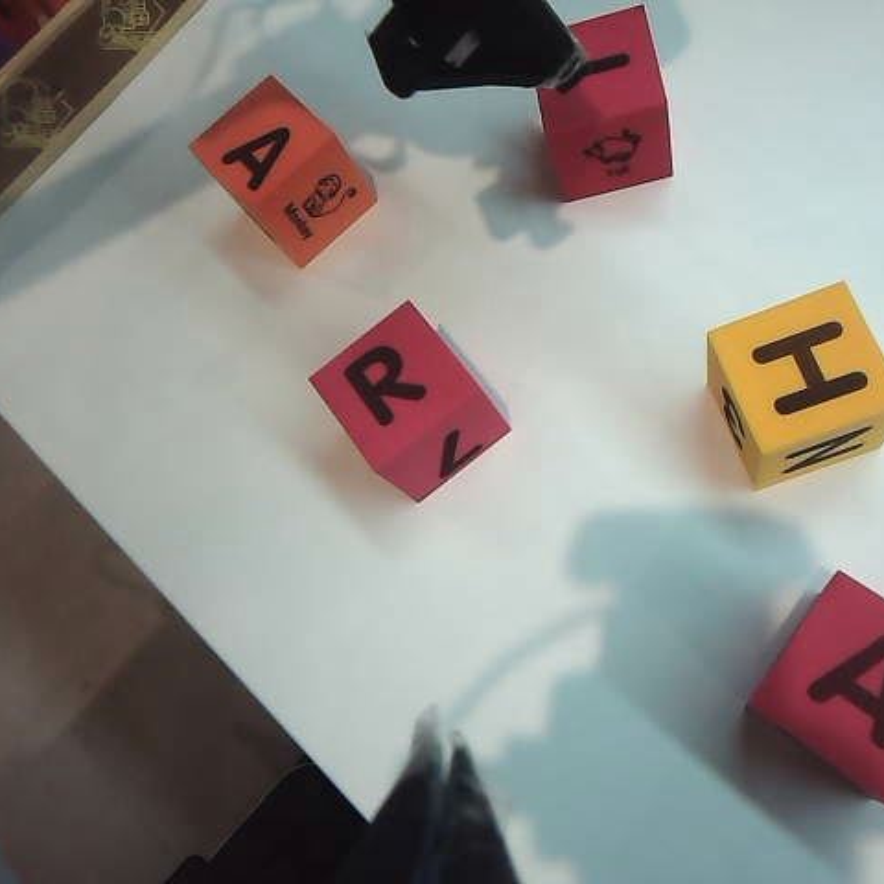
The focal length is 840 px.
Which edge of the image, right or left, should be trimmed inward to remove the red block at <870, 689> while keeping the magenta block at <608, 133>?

right

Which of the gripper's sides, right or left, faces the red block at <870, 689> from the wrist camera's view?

right

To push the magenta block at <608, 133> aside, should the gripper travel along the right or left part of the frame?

right

